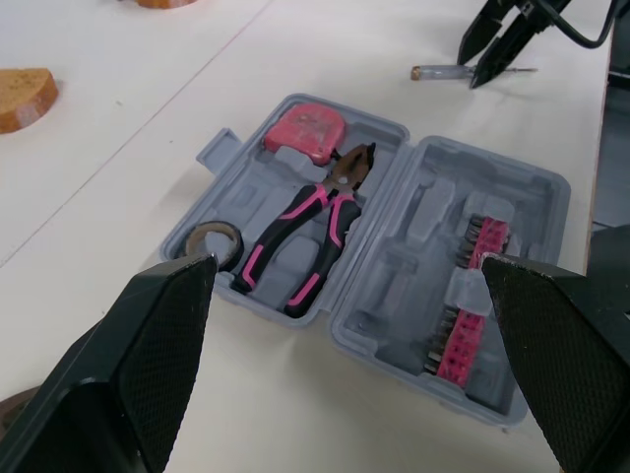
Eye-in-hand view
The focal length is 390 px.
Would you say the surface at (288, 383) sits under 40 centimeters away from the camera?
yes

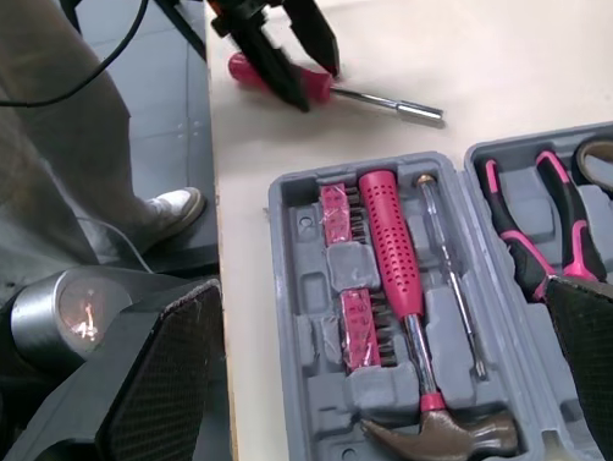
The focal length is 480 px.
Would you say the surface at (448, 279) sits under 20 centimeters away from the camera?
no

